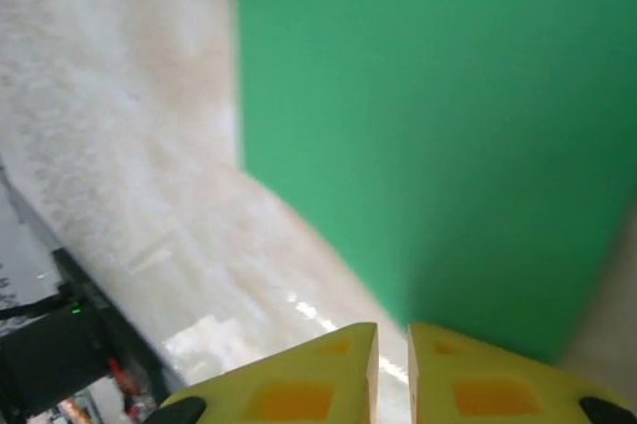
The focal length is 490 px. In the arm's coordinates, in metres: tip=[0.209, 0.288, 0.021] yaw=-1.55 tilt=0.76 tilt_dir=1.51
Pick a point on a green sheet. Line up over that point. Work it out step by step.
Green sheet: at (475, 33)
Where the gripper would land: (430, 317)
Gap right in the picture ≈ 0.008 m
Gap up in the picture ≈ 0.058 m
Picture right, in the arm's axes = (cos(yaw), sin(yaw)) = (cos(-1.55), sin(-1.55)) = (0.021, -1.000)
Picture up, in the arm's axes = (-sin(yaw), cos(yaw)) = (1.000, 0.021)
Move = gap right * picture right + gap up * picture up = 0.008 * (0.021, -1.000) + 0.058 * (1.000, 0.021) = (0.058, -0.007) m
New position = tip + move = (0.209, 0.288) + (0.058, -0.007) = (0.267, 0.281) m
Distance to move = sqrt(0.058^2 + (-0.007)^2) = 0.058 m
Lined up before the move (within 0.02 m)? 0.058 >= 0.02, so no
